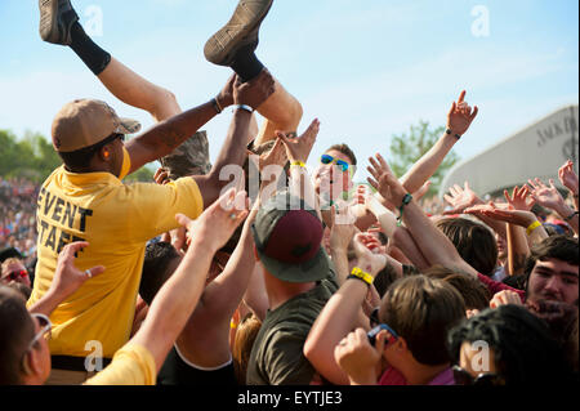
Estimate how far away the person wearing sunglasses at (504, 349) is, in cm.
152.4
